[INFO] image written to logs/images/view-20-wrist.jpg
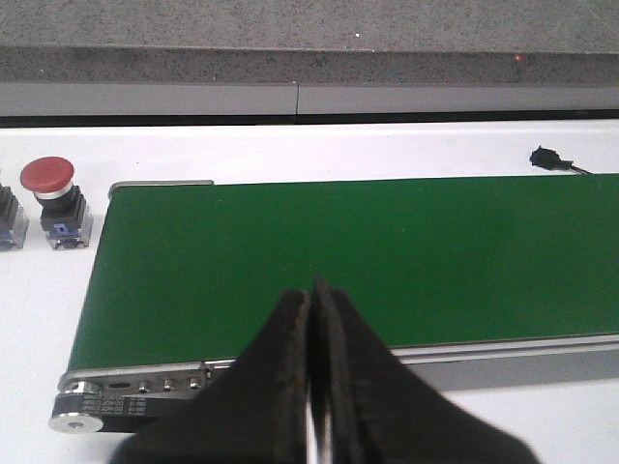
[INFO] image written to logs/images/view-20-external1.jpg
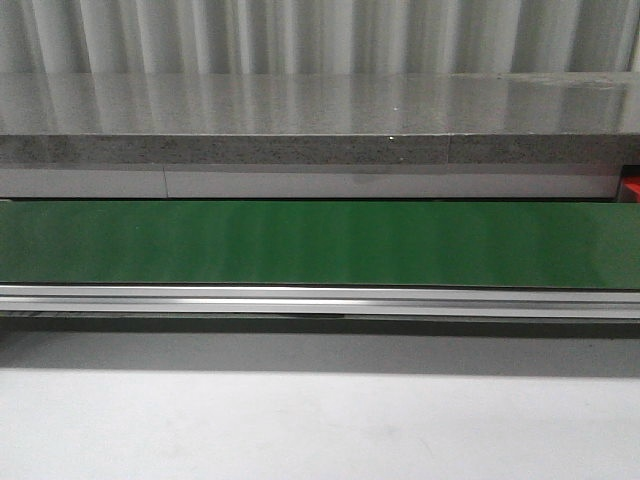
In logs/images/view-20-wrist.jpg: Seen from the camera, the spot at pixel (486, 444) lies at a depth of 5.4 cm.
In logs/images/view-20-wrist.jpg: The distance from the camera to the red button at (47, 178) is 36.4 cm.
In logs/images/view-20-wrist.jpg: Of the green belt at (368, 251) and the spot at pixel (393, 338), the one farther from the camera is the green belt at (368, 251).
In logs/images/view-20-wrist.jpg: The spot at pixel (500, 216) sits 38.2 cm from the camera.
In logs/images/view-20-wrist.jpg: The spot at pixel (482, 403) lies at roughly 34.6 cm from the camera.
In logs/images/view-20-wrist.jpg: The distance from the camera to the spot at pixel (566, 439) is 33.2 cm.
